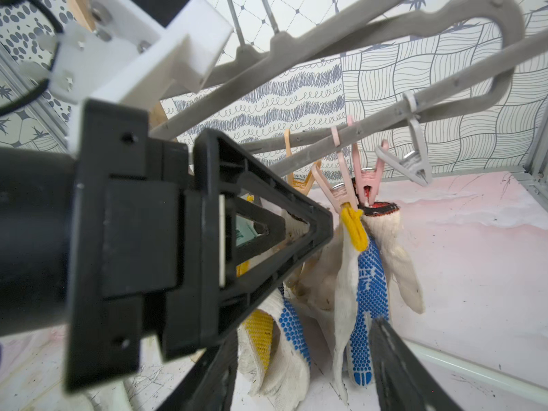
lateral correction for the blue-dotted glove at (368, 284) (centimetres; positive means right): +6.0
the blue-dotted glove at (368, 284) depth along approach from the gripper tips (centimetres): 9.6
